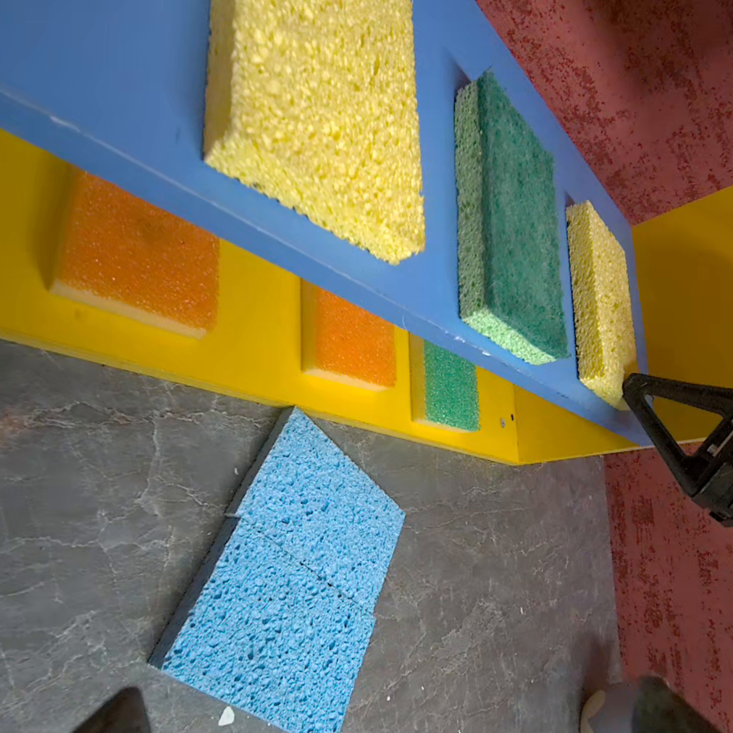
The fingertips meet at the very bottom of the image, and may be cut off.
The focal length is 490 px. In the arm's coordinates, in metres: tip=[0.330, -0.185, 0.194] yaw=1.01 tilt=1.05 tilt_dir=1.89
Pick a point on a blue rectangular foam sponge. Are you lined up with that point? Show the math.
Blue rectangular foam sponge: at (263, 641)
Spot straight below the gripper: (70, 638)
Gap right in the picture ≈ 0.089 m
Gap up in the picture ≈ -0.008 m
Picture right, in the arm's axes = (cos(yaw), sin(yaw)) = (cos(1.01), sin(1.01)) = (0.532, 0.847)
Picture up, in the arm's axes = (-sin(yaw), cos(yaw)) = (-0.847, 0.532)
Move = gap right · picture right + gap up · picture up = 0.089 · (0.532, 0.847) + (-0.008) · (-0.847, 0.532) = (0.054, 0.071) m
New position = tip + move = (0.330, -0.185) + (0.054, 0.071) = (0.384, -0.114) m
Length of the move = √(0.054² + 0.071²) = 0.089 m
Lined up (within 0.02 m)? 0.089 ≥ 0.02, so no
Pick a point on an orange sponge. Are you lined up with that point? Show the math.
Orange sponge: at (137, 261)
Spot straight below the gripper: (70, 638)
Gap right in the picture ≈ -0.006 m (measured in the arm's xy plane; from this camera angle, the point appears right of the landing spot)
Gap up in the picture ≈ 0.156 m
Picture right, in the arm's axes = (cos(yaw), sin(yaw)) = (cos(1.01), sin(1.01)) = (0.532, 0.847)
Picture up, in the arm's axes = (-sin(yaw), cos(yaw)) = (-0.847, 0.532)
Move = gap right · picture right + gap up · picture up = -0.006 · (0.532, 0.847) + 0.156 · (-0.847, 0.532) = (-0.135, 0.078) m
New position = tip + move = (0.330, -0.185) + (-0.135, 0.078) = (0.195, -0.107) m
Length of the move = √((-0.135)² + 0.078²) = 0.156 m
Lined up (within 0.02 m)? 0.156 ≥ 0.02, so no
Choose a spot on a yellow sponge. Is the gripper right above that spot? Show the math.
Yellow sponge: at (311, 124)
Spot straight below the gripper: (70, 638)
Gap right in the picture ≈ -0.007 m (measured in the arm's xy plane; from this camera angle, the point appears right of the landing spot)
Gap up in the picture ≈ 0.141 m
Picture right, in the arm's axes = (cos(yaw), sin(yaw)) = (cos(1.01), sin(1.01)) = (0.532, 0.847)
Picture up, in the arm's axes = (-sin(yaw), cos(yaw)) = (-0.847, 0.532)
Move = gap right · picture right + gap up · picture up = -0.007 · (0.532, 0.847) + 0.141 · (-0.847, 0.532) = (-0.123, 0.069) m
New position = tip + move = (0.330, -0.185) + (-0.123, 0.069) = (0.207, -0.116) m
Length of the move = √((-0.123)² + 0.069²) = 0.141 m
Lined up (within 0.02 m)? 0.141 ≥ 0.02, so no
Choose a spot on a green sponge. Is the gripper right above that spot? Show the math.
Green sponge: at (505, 167)
Spot straight below the gripper: (70, 638)
Gap right in the picture ≈ 0.102 m
Gap up in the picture ≈ 0.195 m
Picture right, in the arm's axes = (cos(yaw), sin(yaw)) = (cos(1.01), sin(1.01)) = (0.532, 0.847)
Picture up, in the arm's axes = (-sin(yaw), cos(yaw)) = (-0.847, 0.532)
Move = gap right · picture right + gap up · picture up = 0.102 · (0.532, 0.847) + 0.195 · (-0.847, 0.532) = (-0.111, 0.190) m
New position = tip + move = (0.330, -0.185) + (-0.111, 0.190) = (0.219, 0.005) m
Length of the move = √((-0.111)² + 0.190²) = 0.220 m
Lined up (within 0.02 m)? 0.220 ≥ 0.02, so no
